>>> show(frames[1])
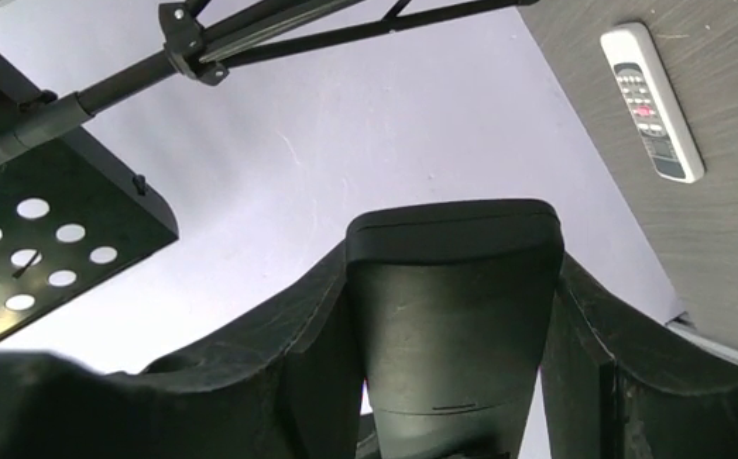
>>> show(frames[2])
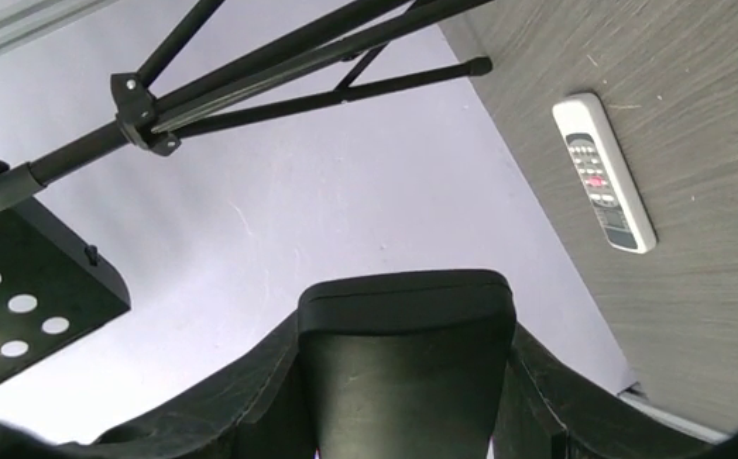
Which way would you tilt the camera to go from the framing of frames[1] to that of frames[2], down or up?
up
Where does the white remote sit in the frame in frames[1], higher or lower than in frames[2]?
higher
